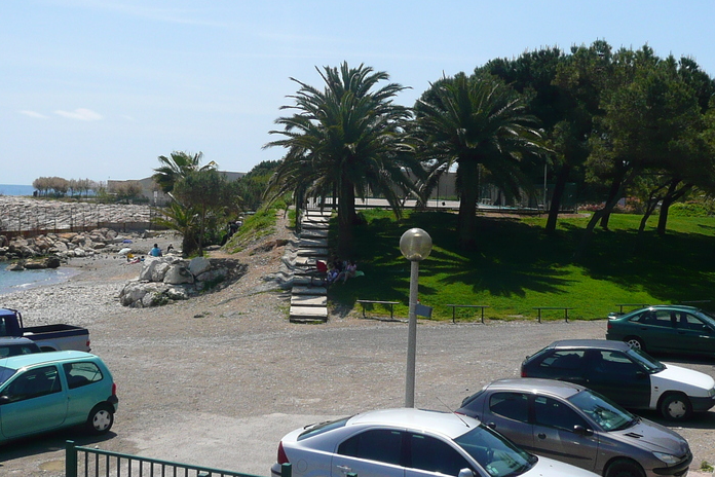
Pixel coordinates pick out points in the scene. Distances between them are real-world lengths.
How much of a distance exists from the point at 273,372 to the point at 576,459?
10.8 meters

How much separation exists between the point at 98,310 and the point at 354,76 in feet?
51.9

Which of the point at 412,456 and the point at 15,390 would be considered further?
the point at 15,390

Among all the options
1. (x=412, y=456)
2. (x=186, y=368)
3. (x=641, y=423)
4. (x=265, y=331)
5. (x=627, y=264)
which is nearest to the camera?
(x=412, y=456)

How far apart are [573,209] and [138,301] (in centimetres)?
3211

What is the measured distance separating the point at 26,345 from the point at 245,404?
15.5 feet

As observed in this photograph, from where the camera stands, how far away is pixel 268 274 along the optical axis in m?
36.2

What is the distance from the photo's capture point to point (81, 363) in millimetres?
14990

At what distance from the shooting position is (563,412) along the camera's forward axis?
39.8 feet

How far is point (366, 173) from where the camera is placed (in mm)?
35156

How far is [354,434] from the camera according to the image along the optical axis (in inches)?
398

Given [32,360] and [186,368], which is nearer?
[32,360]

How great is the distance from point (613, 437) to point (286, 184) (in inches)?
1037

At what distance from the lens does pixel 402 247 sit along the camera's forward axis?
41.0 feet

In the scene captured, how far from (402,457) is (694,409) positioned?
340 inches

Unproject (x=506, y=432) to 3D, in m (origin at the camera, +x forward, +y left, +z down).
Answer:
(12.32, -2.25, 2.90)

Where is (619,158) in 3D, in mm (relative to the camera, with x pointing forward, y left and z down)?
(38848, -12669, -3851)

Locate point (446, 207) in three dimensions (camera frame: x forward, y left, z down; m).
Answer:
(53.71, -5.89, -2.10)

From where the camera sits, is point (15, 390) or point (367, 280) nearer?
point (15, 390)

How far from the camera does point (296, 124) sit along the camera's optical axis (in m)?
35.7

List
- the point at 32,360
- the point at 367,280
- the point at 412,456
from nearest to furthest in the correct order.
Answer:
the point at 412,456 < the point at 32,360 < the point at 367,280

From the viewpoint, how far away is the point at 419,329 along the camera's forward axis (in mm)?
27867

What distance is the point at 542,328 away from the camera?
27952mm
